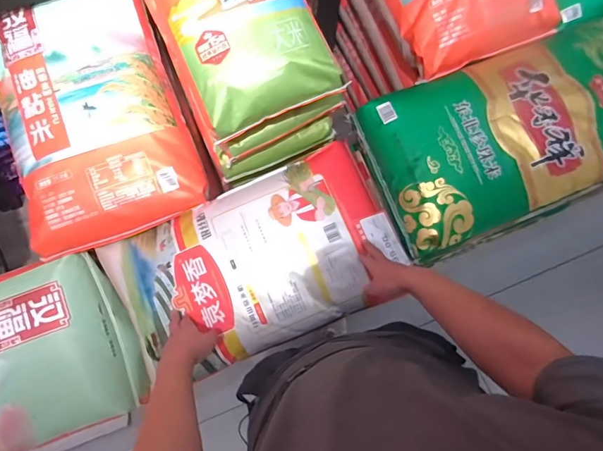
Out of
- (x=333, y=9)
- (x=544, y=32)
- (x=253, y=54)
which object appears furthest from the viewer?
(x=333, y=9)

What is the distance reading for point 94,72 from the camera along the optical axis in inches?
32.74

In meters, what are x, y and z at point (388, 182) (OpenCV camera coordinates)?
(0.191, -0.096, 0.897)

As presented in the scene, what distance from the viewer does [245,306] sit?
0.821 m

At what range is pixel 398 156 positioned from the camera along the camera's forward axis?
87.7 cm

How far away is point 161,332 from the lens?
81.8cm

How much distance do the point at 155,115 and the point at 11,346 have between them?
54.5 centimetres

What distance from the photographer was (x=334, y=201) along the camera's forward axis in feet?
2.847

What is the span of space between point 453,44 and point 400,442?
85.6cm

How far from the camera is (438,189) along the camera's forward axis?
84.8 cm

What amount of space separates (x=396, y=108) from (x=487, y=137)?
0.201 metres

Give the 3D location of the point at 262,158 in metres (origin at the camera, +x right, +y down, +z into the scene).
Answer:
(-0.090, -0.151, 0.899)

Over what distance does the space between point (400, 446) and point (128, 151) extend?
744 millimetres

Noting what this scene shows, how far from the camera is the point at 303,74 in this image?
29.49 inches

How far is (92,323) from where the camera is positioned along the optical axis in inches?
33.31

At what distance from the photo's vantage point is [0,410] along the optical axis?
773mm

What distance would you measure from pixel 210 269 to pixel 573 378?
62.5 centimetres

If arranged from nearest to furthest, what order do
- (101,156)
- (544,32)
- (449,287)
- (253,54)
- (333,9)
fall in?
(449,287)
(253,54)
(101,156)
(544,32)
(333,9)

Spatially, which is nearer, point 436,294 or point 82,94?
point 436,294

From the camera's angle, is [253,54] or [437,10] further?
[437,10]

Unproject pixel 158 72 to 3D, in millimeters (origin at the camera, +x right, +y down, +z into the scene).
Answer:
(-324, -345, 889)

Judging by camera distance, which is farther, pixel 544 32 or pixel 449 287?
pixel 544 32

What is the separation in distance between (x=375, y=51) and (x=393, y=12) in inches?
8.02
